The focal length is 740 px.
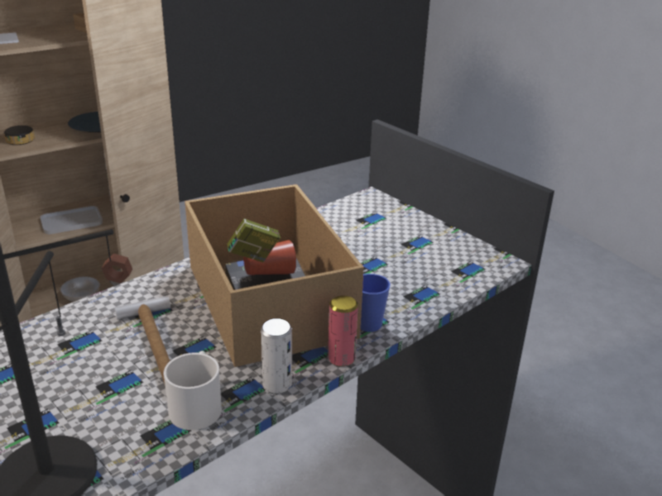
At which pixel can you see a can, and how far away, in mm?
(276, 355), 1286 mm

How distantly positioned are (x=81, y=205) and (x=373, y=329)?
4.853 ft

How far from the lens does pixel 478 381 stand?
201.5 cm

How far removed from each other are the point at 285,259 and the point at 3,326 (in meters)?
0.66

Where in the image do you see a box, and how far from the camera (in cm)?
[253, 240], 147.2 cm

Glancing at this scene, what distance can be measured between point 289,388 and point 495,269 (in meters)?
0.63

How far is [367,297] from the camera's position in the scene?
144.7cm

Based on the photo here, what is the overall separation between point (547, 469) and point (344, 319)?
1400 mm

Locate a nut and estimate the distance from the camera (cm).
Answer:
[113, 274], 96.9 cm

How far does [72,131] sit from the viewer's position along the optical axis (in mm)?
2353

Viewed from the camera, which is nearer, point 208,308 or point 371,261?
point 208,308

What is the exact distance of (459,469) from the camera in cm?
220.6

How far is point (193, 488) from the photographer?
90.81 inches

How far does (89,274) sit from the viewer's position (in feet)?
9.05

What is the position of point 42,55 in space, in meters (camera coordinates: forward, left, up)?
(2.320, 0.910, 0.607)

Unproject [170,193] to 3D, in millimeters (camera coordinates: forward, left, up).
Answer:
(2504, 545, 187)

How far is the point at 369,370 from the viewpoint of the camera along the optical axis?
2.39 metres

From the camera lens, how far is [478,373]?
2.00 m

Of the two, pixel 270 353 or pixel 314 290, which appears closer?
pixel 270 353
